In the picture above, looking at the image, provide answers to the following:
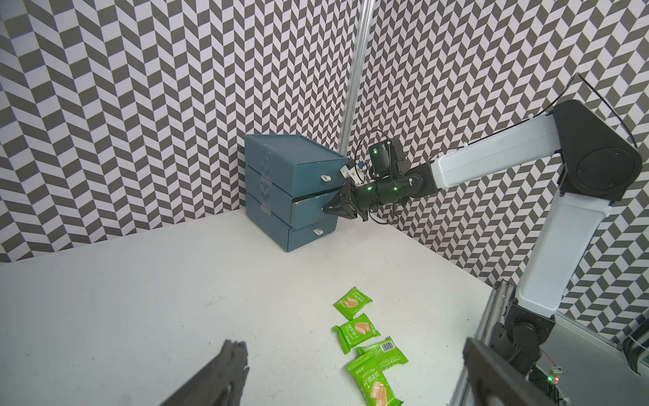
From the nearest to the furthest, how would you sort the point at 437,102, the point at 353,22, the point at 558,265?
the point at 558,265
the point at 437,102
the point at 353,22

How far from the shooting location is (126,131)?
1.494 feet

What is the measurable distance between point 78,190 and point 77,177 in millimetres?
25

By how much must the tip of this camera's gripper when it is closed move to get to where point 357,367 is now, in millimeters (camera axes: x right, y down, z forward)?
(23, 184, 283)

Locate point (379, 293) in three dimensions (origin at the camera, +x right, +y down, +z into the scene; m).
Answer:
(0.090, 0.173, 0.549)

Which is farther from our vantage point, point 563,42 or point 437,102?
point 437,102

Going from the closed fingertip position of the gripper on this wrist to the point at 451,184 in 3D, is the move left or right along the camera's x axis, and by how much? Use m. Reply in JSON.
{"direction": "right", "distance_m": 0.198}

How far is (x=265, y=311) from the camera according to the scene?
44.0cm

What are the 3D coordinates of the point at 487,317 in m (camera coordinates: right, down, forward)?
(0.353, 0.230, 0.555)

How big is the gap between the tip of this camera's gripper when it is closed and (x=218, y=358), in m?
0.047

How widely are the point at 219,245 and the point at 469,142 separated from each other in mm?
747

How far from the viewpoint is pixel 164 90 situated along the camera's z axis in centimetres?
47.2

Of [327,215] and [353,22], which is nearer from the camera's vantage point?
[327,215]

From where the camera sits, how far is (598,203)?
0.292 m

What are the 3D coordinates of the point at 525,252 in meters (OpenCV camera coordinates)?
(0.524, 0.095, 0.653)

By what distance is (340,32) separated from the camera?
0.750 meters

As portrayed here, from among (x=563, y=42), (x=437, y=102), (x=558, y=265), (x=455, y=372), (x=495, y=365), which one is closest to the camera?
(x=495, y=365)

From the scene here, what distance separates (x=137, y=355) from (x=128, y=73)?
0.460 metres

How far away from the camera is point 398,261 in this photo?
0.669 m

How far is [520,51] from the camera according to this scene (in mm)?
564

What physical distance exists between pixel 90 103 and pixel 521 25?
3.038 feet

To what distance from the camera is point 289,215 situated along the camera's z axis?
1.789ft

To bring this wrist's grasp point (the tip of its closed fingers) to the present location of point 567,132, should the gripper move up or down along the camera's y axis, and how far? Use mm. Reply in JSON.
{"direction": "up", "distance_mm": 153}

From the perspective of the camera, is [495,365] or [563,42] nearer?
[495,365]

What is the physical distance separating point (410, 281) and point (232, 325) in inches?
16.86

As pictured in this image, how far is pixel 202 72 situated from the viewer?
510 millimetres

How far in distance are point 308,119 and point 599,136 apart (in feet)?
2.342
